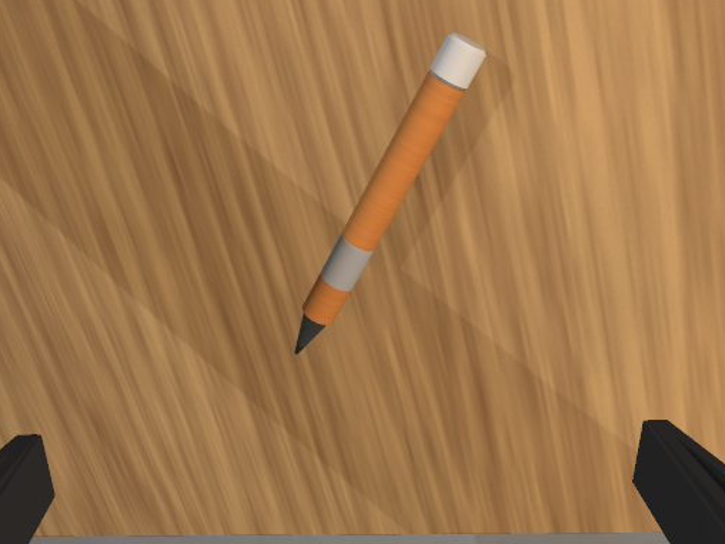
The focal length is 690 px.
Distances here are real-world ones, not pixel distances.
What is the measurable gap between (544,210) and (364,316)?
0.067m

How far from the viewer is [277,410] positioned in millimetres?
252

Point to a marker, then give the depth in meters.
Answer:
(391, 182), 0.196 meters

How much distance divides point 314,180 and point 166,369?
9.8 cm

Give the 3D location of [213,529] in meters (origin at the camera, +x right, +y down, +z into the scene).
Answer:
(-0.062, 0.107, 0.285)

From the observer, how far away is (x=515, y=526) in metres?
0.244

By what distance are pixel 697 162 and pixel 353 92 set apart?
0.095m

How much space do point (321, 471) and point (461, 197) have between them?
0.119 metres

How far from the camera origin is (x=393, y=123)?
20.1cm

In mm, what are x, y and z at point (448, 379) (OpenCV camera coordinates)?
(28, 35, 229)

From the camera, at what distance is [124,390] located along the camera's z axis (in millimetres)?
268

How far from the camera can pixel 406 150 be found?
0.629 feet

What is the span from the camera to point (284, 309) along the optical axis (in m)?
0.235

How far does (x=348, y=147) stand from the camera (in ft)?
0.681

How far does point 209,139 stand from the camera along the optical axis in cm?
21.8
